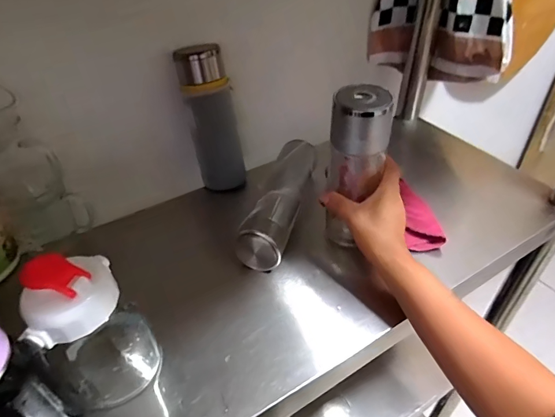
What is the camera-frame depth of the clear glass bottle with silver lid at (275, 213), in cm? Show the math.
Edges: (298, 140), (251, 268)
Physical size across the view ≈ 20.1 cm
Apparent size = √((298 - 251)² + (268 - 140)²) = 136 px
Focal length ≈ 390 px
Distance from the camera = focal length · physical size / apparent size = 390 · 20.1 / 136 = 57.6 cm
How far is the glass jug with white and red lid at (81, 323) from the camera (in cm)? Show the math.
Edges: (36, 255), (125, 402)
Physical size across the view ≈ 16.7 cm
Apparent size = √((125 - 36)² + (402 - 255)²) = 172 px
Distance from the camera = focal length · physical size / apparent size = 390 · 16.7 / 172 = 37.9 cm
